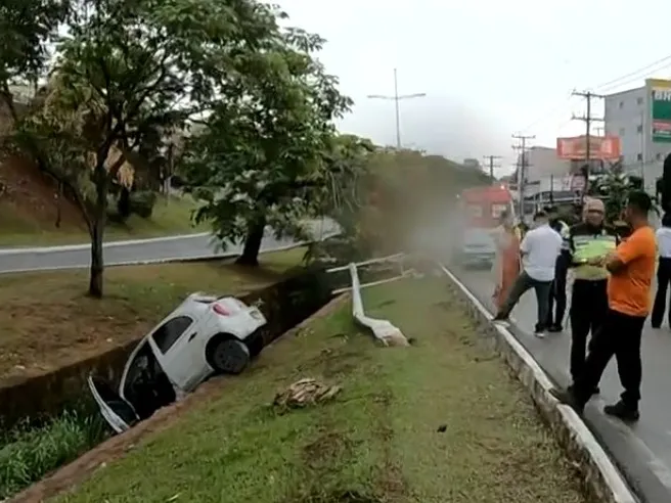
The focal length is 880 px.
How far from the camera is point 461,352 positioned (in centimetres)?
1077

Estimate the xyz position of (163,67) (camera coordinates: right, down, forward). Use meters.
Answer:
(-2.94, -3.13, 15.10)

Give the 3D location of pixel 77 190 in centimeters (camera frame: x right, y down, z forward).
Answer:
(-497, -117, 1711)

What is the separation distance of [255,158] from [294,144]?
299 cm

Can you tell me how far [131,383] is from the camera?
494 inches

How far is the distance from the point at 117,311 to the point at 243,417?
8876 mm

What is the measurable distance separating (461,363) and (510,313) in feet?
10.7

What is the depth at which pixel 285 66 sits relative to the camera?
48.5 ft

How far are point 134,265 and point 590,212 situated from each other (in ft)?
59.0

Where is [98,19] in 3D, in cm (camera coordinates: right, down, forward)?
(-391, -383, 1468)

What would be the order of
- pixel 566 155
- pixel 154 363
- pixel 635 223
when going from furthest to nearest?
pixel 566 155
pixel 154 363
pixel 635 223

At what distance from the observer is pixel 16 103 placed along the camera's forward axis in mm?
18386

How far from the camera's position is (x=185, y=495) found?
20.6 ft

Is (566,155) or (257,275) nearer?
(257,275)

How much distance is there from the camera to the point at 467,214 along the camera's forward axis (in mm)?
30591

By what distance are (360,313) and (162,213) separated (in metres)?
31.7

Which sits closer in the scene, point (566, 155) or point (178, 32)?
point (178, 32)

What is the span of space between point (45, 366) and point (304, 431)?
6.85 metres

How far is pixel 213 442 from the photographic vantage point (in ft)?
25.7

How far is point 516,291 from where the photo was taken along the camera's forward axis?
11.4m

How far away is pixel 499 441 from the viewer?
629cm

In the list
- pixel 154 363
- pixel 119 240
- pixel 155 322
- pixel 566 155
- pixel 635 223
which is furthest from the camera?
pixel 566 155

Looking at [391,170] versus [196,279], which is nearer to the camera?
[196,279]
